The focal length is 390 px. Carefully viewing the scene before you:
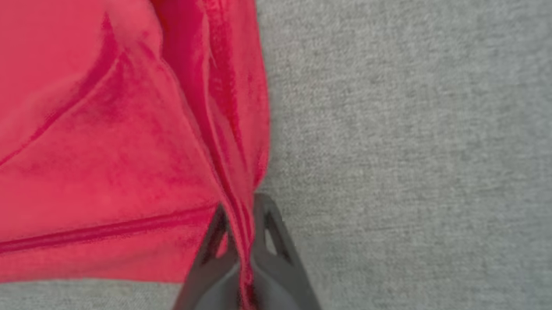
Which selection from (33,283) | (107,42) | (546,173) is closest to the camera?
(546,173)

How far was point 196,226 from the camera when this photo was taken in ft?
0.389

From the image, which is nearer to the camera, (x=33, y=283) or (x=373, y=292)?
(x=373, y=292)

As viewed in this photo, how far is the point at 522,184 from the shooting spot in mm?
101

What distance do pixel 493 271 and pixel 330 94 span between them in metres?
0.062

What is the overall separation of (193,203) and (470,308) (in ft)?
0.267

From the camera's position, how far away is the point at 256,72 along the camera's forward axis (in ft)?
0.384

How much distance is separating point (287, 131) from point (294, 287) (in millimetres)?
52

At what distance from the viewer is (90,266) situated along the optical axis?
12.9cm

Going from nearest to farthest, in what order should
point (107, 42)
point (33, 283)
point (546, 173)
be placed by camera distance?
1. point (546, 173)
2. point (107, 42)
3. point (33, 283)

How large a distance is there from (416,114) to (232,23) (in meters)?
0.059

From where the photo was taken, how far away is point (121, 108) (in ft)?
0.398

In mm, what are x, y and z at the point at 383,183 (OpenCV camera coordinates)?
(29, 8, 108)

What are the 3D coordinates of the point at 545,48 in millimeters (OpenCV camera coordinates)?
(66, -26, 102)

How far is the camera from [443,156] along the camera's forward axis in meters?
0.105

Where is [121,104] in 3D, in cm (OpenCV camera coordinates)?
(-5.0, -1.6, 12.1)

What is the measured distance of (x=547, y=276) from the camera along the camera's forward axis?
0.099 meters

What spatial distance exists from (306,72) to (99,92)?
67 millimetres

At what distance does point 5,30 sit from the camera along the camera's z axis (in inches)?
5.60

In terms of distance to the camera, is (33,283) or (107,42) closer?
(107,42)

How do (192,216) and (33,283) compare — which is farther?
(33,283)

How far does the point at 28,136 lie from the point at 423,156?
0.418 ft

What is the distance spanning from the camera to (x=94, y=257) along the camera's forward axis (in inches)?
5.02
